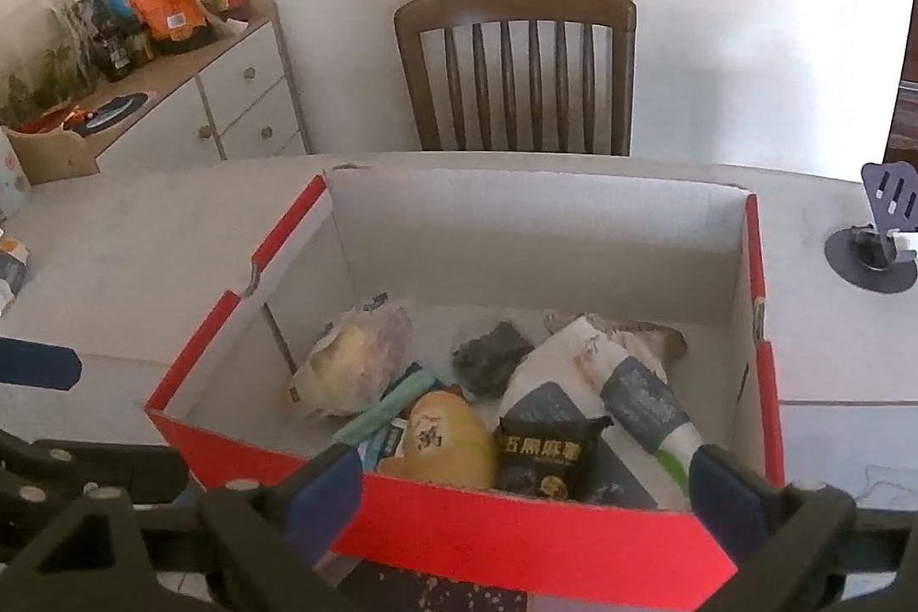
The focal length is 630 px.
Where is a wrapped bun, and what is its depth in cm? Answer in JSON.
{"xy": [357, 365], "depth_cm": 35.2}
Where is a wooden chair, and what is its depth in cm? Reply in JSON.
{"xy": [518, 70], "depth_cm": 117.8}
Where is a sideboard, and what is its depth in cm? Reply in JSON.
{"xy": [222, 104], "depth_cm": 101.4}
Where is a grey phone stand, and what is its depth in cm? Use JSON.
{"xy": [893, 230], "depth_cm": 40.3}
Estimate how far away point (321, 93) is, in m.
1.28
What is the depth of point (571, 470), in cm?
26.9
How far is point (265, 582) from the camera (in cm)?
6.3
